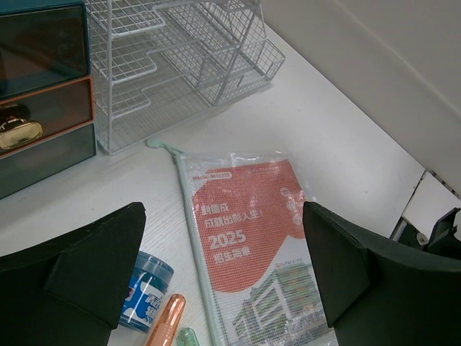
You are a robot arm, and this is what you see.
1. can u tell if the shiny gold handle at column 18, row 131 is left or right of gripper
left
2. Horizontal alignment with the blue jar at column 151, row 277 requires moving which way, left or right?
left
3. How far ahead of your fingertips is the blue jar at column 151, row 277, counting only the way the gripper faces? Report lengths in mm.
approx. 26 mm
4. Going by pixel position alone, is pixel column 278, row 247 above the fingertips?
no
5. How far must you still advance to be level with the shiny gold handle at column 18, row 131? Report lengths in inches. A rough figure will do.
approx. 5 in
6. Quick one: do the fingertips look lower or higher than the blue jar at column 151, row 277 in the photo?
higher
